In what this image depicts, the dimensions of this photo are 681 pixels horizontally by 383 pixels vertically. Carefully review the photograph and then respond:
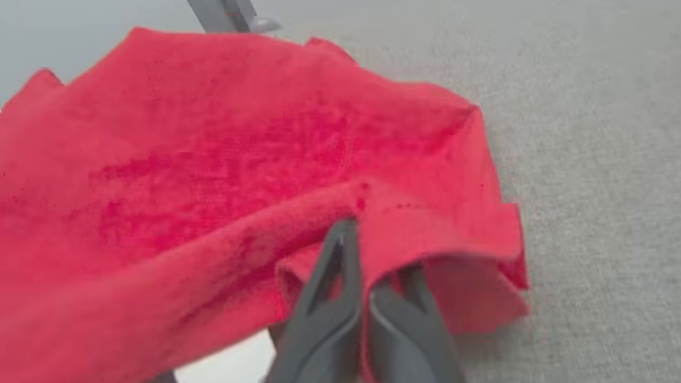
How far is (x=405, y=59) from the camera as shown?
290 millimetres

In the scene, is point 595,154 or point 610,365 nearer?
point 610,365

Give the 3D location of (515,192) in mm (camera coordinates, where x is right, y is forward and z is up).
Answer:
(68, 200, 0)

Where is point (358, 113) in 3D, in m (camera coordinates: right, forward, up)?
(0.007, 0.216, 0.032)

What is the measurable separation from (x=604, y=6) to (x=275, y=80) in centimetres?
18.1

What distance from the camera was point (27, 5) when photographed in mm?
676

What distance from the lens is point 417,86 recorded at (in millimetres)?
218

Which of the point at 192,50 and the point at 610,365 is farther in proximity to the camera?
the point at 192,50

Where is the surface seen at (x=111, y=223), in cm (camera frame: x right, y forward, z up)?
(-9.6, 22.5, -1.4)

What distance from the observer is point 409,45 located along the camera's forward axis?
300mm

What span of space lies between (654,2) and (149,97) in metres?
0.250

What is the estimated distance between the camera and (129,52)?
0.226m

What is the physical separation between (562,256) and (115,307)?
0.147 meters

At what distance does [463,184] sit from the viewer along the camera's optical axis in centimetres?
19.1

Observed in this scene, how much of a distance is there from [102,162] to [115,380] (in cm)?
10.2

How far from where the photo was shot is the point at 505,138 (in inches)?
8.68

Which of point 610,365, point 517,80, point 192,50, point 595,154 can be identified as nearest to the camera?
point 610,365

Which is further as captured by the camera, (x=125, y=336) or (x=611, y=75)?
(x=611, y=75)

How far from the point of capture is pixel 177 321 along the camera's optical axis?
16.6 centimetres

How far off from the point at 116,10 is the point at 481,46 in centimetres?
55.7

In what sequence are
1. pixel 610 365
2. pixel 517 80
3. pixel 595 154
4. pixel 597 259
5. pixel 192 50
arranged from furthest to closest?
pixel 517 80
pixel 192 50
pixel 595 154
pixel 597 259
pixel 610 365

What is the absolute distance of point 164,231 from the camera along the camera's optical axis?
0.716 feet

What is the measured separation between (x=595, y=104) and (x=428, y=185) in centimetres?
8.6
